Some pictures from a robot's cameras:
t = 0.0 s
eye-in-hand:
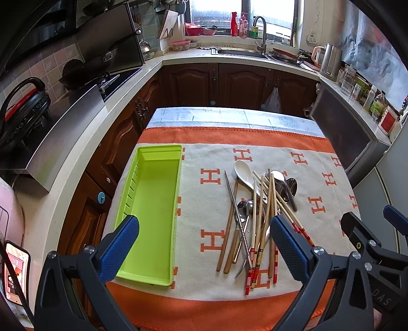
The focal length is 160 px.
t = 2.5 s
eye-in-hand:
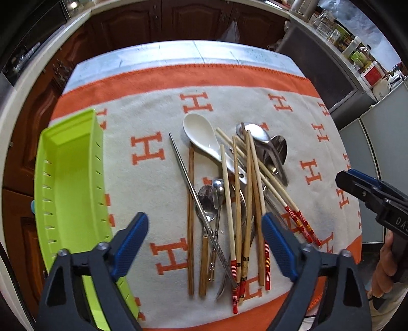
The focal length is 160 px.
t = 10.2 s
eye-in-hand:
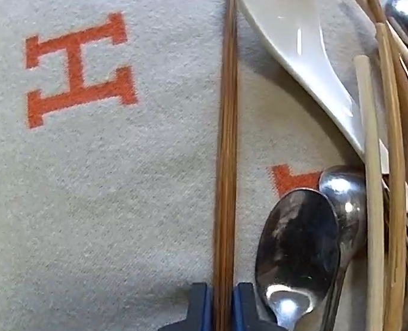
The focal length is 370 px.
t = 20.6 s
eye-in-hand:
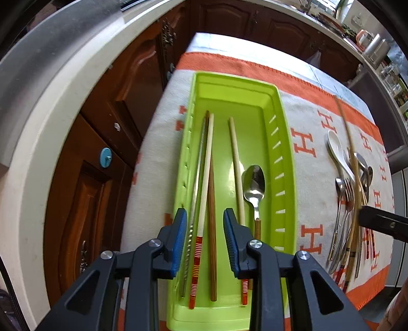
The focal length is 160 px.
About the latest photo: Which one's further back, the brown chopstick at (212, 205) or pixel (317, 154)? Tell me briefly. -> Pixel (317, 154) is the more distant one.
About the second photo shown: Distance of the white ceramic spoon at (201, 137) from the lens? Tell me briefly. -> That's 8.6 inches.
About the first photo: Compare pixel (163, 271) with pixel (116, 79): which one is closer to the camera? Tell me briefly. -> Looks like pixel (163, 271).
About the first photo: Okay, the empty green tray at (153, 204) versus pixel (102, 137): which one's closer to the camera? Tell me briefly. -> The nearer one is the empty green tray at (153, 204).
